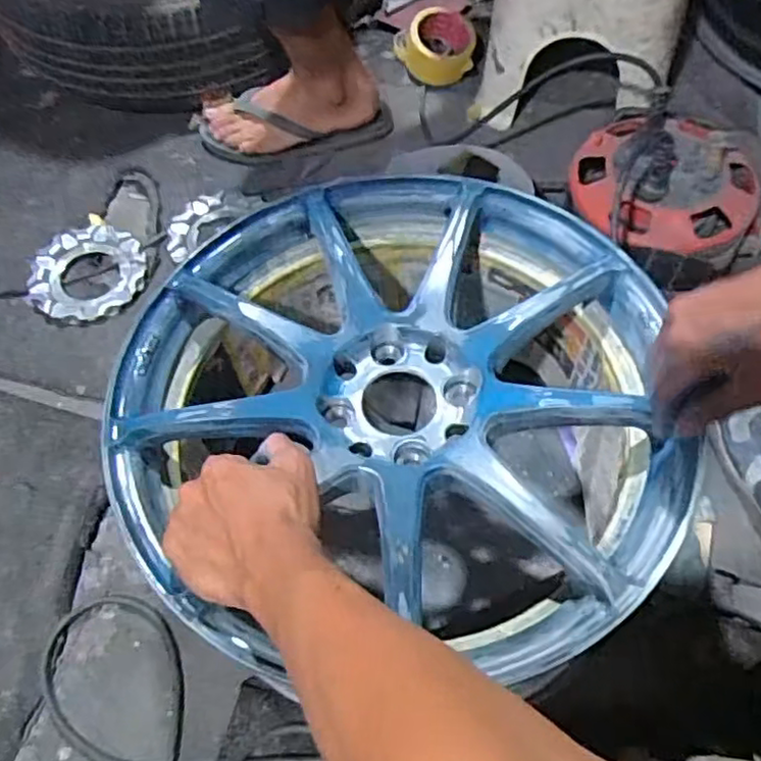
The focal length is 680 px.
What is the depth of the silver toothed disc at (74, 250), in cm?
81.9
